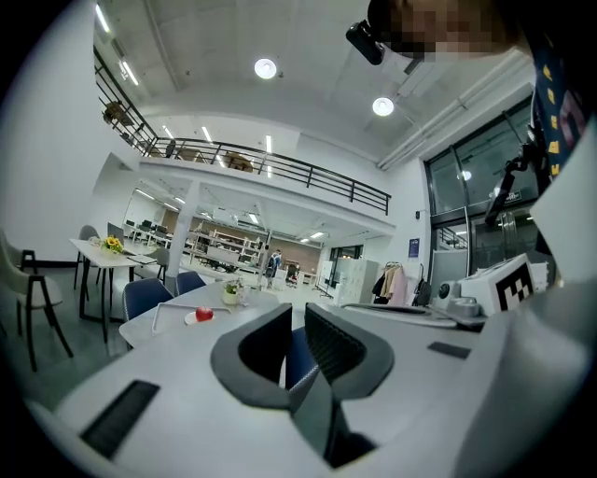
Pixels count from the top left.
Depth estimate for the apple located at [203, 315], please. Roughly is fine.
0.5 m
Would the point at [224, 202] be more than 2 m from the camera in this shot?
yep
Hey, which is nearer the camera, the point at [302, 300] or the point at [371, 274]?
the point at [371, 274]
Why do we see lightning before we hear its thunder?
Light travels through air much faster than sound does.
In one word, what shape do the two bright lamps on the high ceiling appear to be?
Round
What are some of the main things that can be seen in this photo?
There are tables, chairs, a red fruit, flowers, clothes on a rack, a balcony with a railing, and part of a person.
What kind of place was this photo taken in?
A large indoor workspace with a mezzanine
